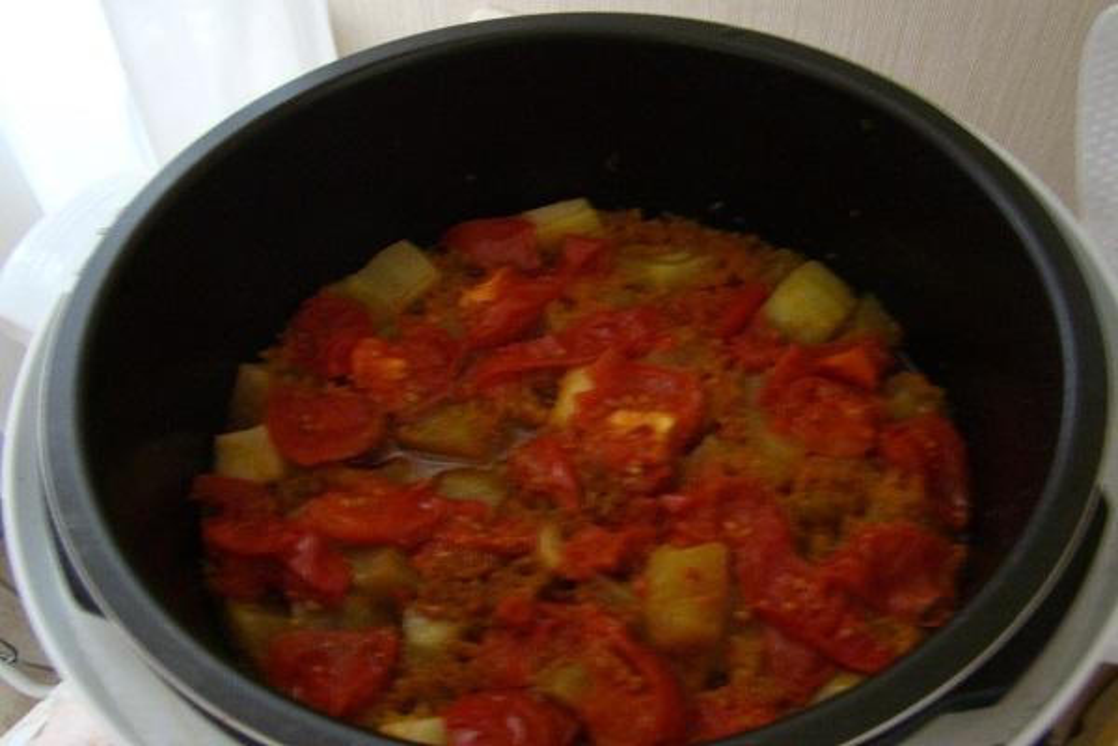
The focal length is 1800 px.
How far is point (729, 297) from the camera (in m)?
0.47
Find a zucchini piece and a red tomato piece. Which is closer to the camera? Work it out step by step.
Zucchini piece: at (686, 597), depth ≈ 39.6 cm
Red tomato piece: at (574, 345), depth ≈ 45.6 cm
Comparison: 39.6 < 45.6
Answer: zucchini piece
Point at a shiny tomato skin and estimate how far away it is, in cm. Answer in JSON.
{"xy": [377, 515], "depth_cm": 42.1}
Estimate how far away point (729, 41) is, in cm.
44.3
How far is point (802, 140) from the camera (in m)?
0.46
